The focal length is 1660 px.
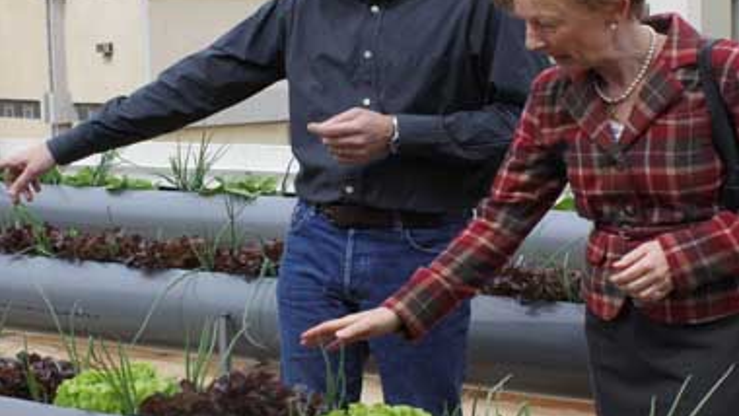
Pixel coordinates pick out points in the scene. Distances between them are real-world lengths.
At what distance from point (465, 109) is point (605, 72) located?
717mm

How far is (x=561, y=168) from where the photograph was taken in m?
2.53

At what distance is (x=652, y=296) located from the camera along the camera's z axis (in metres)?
2.28

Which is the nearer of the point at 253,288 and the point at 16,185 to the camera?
the point at 16,185

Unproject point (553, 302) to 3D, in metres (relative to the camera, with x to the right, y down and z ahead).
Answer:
(0.47, 0.24, 4.31)

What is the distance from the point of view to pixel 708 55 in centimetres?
231

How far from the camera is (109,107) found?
3.40 meters

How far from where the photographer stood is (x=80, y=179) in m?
6.89

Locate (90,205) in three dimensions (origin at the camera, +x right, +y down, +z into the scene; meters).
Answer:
(-1.12, -0.01, 6.65)

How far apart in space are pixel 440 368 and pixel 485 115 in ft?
1.54

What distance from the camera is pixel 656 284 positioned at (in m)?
2.27

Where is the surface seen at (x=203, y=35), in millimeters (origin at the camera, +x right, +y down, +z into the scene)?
(-3246, -3358, 32318)

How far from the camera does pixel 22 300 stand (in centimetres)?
535

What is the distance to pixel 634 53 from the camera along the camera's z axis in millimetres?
2355

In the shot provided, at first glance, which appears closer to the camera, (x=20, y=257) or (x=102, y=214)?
(x=20, y=257)

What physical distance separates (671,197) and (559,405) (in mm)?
2714

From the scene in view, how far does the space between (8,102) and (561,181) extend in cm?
3361

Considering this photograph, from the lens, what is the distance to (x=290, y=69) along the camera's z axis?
10.4 ft

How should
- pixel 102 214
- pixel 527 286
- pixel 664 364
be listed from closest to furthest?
pixel 664 364
pixel 527 286
pixel 102 214

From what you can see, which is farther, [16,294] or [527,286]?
[16,294]

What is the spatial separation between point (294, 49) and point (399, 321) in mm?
757

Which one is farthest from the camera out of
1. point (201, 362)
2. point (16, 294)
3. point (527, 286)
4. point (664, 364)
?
point (16, 294)

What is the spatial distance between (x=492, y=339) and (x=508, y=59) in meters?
1.46
